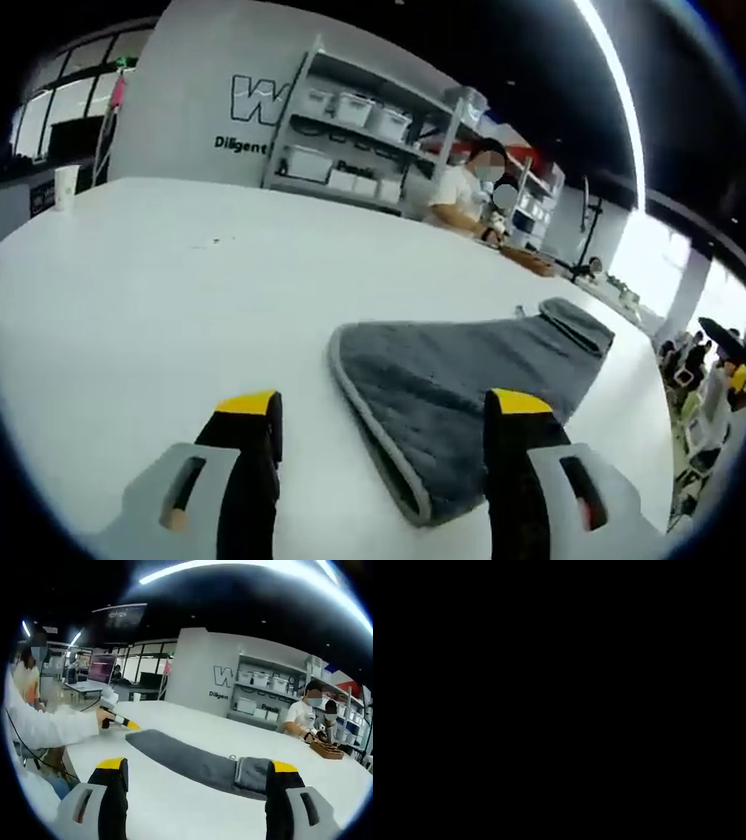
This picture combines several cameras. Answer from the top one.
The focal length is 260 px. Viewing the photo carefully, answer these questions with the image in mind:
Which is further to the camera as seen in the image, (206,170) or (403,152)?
(403,152)

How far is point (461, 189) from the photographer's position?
4.501ft

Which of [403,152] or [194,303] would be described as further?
[403,152]

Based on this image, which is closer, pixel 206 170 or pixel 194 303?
pixel 194 303

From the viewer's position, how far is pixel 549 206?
13.264ft

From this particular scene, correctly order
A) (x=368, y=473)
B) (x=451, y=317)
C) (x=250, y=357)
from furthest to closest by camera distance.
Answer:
(x=451, y=317) > (x=250, y=357) > (x=368, y=473)

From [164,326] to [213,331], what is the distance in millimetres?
43

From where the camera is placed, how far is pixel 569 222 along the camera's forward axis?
4.267 metres

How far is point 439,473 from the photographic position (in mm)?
105

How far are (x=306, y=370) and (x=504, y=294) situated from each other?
0.470m

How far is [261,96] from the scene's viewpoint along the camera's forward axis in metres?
1.805

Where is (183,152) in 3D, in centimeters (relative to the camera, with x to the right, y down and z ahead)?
(-176.9, -118.0, 167.6)

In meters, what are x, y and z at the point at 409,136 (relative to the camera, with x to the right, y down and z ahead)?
(0.413, -1.705, 2.696)

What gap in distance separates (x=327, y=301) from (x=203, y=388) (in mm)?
158

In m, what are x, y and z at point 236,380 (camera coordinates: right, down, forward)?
(-0.084, 0.062, 0.133)

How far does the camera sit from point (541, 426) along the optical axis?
2.84 inches

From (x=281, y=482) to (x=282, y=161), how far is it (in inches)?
93.89

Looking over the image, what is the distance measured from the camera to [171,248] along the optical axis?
0.246 m

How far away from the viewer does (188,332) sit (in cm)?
14.9

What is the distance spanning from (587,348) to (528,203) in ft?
12.373

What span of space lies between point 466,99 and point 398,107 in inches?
30.70

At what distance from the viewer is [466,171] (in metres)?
1.408

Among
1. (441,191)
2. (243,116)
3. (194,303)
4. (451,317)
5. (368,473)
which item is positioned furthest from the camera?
(243,116)
